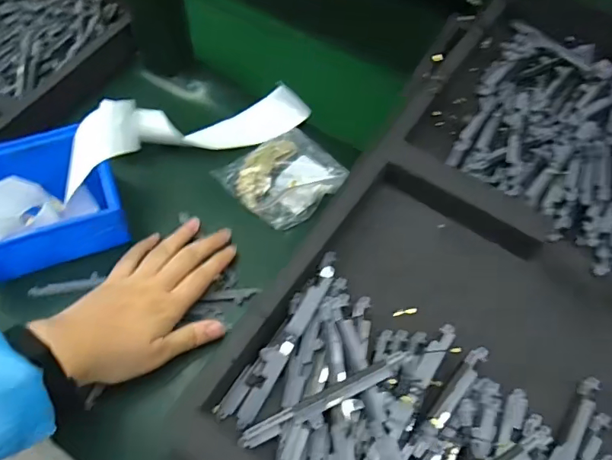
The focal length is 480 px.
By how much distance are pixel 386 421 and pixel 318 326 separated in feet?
0.19

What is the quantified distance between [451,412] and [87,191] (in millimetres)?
355

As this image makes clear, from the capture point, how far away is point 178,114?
0.57 metres

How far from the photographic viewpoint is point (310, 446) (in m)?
0.24

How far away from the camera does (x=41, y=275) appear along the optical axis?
0.46 m

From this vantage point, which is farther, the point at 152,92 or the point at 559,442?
the point at 152,92

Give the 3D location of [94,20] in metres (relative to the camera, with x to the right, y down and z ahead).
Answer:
(-0.256, -0.252, 0.576)

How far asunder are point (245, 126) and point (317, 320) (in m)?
0.32

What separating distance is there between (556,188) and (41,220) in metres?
0.42

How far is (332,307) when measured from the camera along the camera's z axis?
26.3cm

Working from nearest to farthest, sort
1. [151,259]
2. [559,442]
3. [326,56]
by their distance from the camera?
[559,442]
[151,259]
[326,56]

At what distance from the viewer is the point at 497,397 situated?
0.25 metres

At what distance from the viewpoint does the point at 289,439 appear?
237 mm

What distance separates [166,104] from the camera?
569 mm

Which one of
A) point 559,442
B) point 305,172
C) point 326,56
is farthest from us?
point 326,56

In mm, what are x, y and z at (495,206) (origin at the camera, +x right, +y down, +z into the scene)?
(118, -15, 297)

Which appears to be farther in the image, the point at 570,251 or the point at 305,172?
the point at 305,172

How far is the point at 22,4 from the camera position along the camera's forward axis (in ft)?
1.94

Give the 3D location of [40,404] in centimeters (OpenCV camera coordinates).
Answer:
(-16.5, 10.9, 29.7)

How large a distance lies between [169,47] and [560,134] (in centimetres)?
39.4

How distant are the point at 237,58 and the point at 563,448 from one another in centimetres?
53.7

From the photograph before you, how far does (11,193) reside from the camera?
444 mm

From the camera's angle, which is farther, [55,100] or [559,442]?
[55,100]
